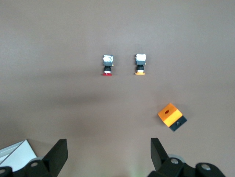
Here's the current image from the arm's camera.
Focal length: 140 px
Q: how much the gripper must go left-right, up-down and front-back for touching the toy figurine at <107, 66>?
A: 27 mm left, 102 mm up, 395 mm forward
